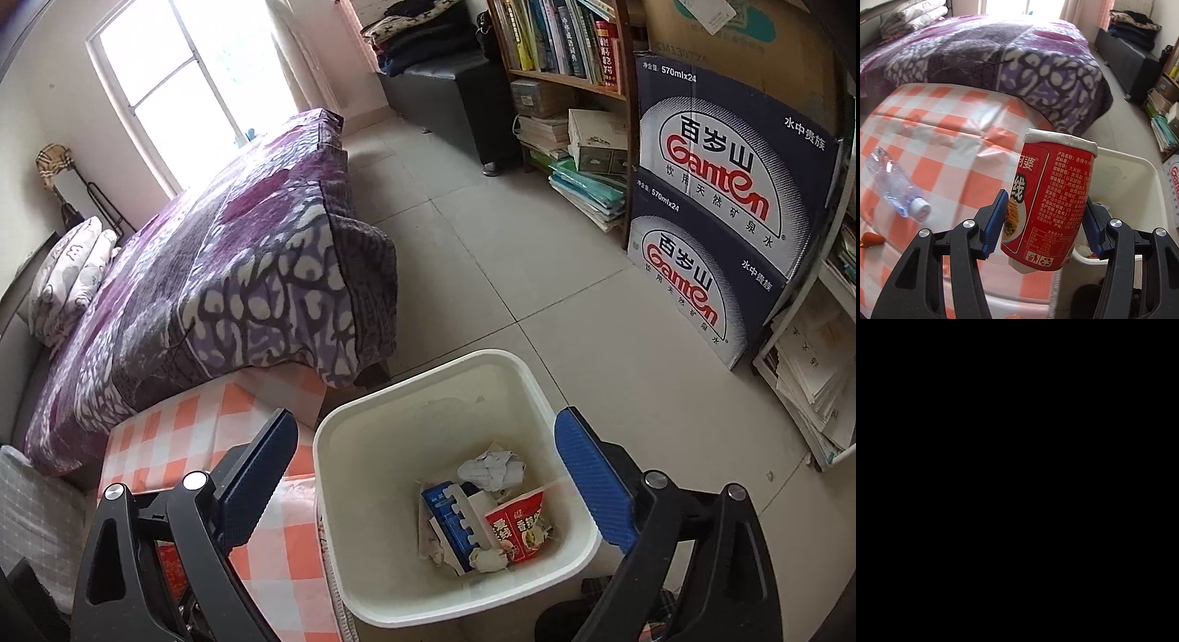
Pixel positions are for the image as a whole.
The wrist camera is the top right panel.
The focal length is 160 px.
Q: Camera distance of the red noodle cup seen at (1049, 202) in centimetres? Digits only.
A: 8.5
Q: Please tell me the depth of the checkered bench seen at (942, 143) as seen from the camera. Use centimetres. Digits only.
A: 25.8
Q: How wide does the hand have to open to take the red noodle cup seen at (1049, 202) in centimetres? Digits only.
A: 4.7
